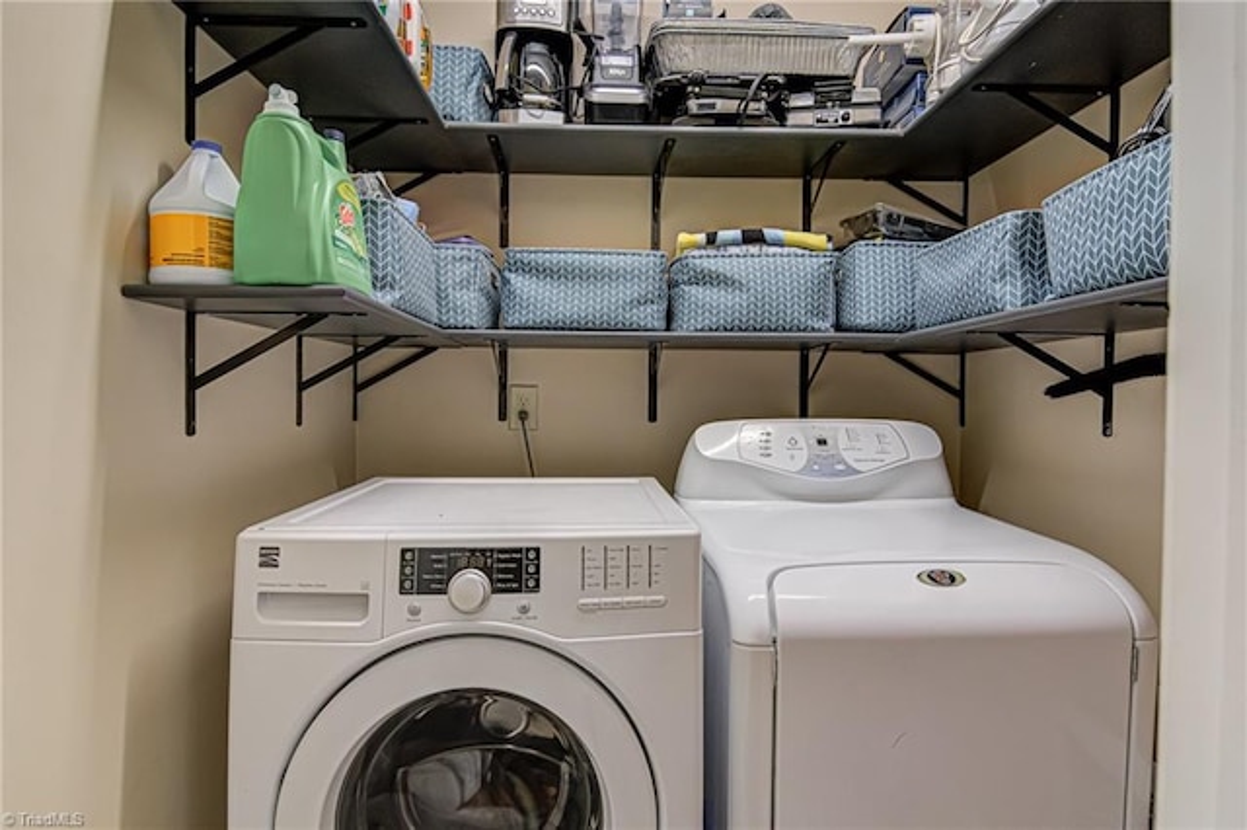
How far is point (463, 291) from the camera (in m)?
1.562
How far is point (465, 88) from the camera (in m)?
1.634
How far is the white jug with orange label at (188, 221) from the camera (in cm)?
98.9
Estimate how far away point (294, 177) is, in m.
0.960
